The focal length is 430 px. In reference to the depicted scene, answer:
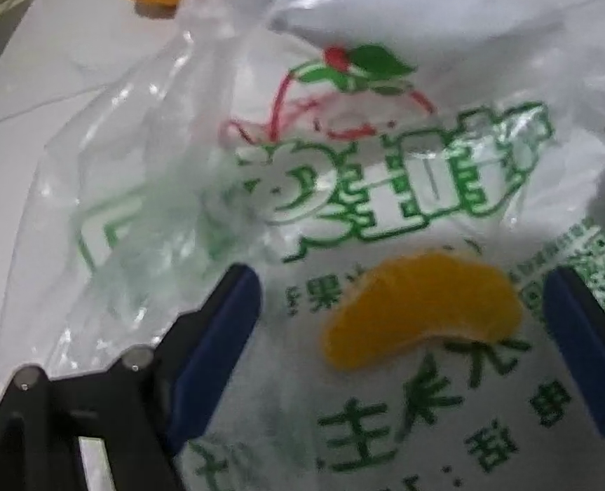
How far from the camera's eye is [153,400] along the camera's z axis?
0.080 metres

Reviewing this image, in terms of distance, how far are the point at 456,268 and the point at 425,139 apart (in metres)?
0.057

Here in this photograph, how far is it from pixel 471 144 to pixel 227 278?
9.7 cm

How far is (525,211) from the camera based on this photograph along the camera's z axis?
13.3 cm

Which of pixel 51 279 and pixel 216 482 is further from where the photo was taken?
pixel 51 279

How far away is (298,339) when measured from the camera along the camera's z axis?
0.431ft

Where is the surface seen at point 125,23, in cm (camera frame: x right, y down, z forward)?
(-13.4, -14.5, 25.6)

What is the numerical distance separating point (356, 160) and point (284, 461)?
0.351 ft

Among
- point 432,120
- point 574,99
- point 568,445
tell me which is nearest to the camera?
point 568,445

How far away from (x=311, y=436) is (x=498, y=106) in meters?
0.128

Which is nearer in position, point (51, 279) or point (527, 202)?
point (527, 202)

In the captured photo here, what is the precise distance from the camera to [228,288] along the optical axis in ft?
0.358

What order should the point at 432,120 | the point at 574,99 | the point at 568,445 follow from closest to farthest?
the point at 568,445 < the point at 574,99 < the point at 432,120

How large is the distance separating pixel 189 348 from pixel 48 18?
0.373 meters

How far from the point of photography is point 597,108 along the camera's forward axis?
0.120 meters

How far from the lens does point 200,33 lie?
0.096 meters

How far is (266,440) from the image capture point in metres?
0.122

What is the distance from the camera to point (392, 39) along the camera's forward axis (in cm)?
9.6

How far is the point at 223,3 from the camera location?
0.092 m

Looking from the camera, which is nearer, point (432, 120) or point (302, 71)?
point (302, 71)

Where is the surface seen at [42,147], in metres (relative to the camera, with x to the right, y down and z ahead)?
(-0.154, -0.046, 0.212)

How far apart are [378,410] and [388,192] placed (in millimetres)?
76

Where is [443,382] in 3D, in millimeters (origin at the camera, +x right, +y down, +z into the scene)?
(39, 42, 119)
